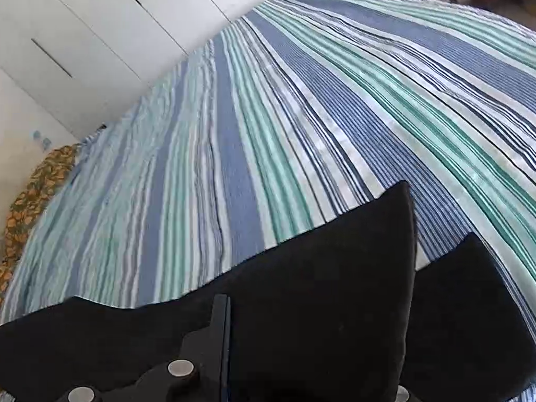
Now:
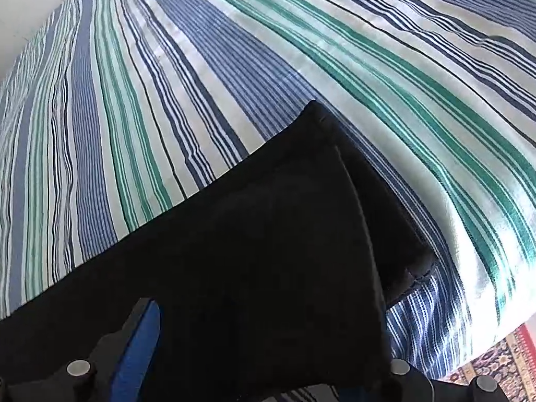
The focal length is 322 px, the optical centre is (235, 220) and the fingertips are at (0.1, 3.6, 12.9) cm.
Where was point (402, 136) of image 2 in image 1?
[531, 272]
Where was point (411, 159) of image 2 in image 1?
out of view
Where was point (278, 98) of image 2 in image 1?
[441, 223]
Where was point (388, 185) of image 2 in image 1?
[520, 310]
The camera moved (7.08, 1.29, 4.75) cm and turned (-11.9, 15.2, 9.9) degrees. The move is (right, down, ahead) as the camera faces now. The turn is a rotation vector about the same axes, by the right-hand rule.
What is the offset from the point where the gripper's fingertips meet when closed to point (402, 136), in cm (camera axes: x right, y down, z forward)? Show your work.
In image 1: (531, 272)
Lens distortion: too large to triangulate
Depth: about 15.5 cm
Right of the camera: about 9.1 cm
Down from the camera: about -4.6 cm
From the fingertips = (right, down, depth) - fingertips = (9.1, -4.6, 15.5) - (0.1, 3.6, 12.9) = (9.0, -8.2, 2.6) cm
Would the fingertips close on that exact spot? no
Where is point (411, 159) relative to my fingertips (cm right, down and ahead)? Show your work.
In image 1: out of view, so can't triangulate
Depth: about 14.6 cm
Right of the camera: about 9.0 cm
Down from the camera: about -3.1 cm
From the fingertips = (right, down, depth) - fingertips = (9.0, -3.1, 14.6) - (0.1, 3.6, 12.9) = (8.9, -6.7, 1.7) cm
Would the fingertips close on that exact spot? no
